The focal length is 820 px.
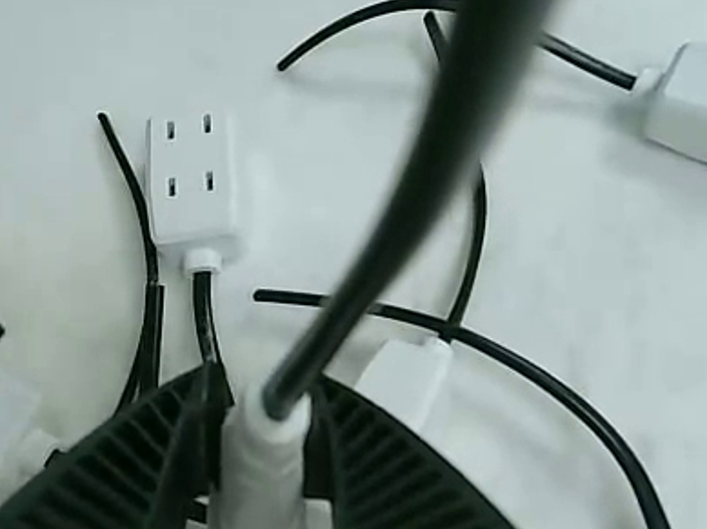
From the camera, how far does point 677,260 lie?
9.40 inches

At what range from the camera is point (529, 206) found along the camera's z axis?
0.831 feet

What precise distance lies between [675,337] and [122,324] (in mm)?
157

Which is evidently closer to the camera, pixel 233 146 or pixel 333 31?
pixel 233 146

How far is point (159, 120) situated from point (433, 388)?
0.12 m

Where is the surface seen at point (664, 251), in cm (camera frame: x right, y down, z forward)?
(8.8, -0.4, 24.1)

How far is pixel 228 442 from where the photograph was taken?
0.405ft

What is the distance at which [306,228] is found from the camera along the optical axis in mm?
257

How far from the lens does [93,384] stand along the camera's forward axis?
23.6cm

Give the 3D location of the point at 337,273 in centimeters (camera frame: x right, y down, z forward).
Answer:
(-0.5, 0.3, 24.7)

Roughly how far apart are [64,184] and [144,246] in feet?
0.14

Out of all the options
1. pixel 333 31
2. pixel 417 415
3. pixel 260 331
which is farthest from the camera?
pixel 333 31

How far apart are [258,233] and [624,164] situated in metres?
0.11

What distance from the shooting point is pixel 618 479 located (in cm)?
20.8

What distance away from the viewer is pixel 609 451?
0.21 m

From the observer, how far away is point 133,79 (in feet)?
0.99

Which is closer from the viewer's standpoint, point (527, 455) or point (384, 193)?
point (527, 455)

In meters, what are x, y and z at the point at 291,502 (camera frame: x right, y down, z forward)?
(-0.010, 0.037, 0.126)

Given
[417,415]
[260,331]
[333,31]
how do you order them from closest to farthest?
[417,415]
[260,331]
[333,31]

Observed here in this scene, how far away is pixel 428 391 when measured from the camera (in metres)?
0.21

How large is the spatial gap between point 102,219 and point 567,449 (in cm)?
16.1

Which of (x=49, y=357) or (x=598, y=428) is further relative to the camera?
(x=49, y=357)

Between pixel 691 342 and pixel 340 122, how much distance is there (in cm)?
12.8
